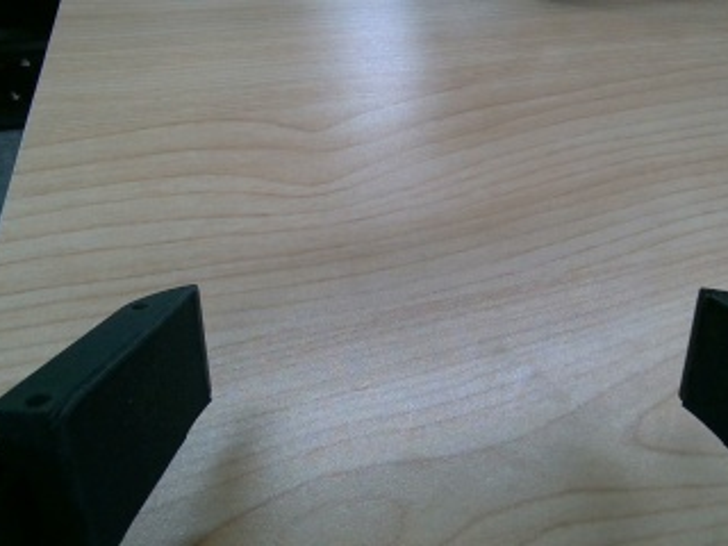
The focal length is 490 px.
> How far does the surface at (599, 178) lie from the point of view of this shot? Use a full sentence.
From the viewpoint of this photo, the surface at (599, 178) is 15.2 cm away.
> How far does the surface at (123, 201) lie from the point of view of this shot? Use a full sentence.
From the viewpoint of this photo, the surface at (123, 201) is 14.8 cm away.
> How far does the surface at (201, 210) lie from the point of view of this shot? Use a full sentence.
From the viewpoint of this photo, the surface at (201, 210) is 14.6 cm away.
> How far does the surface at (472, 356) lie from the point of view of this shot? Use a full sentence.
From the viewpoint of this photo, the surface at (472, 356) is 11.8 cm away.
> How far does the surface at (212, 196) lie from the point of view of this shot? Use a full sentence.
From the viewpoint of this photo, the surface at (212, 196) is 14.9 cm away.
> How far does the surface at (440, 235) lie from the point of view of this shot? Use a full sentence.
From the viewpoint of this photo, the surface at (440, 235) is 14.0 cm away.
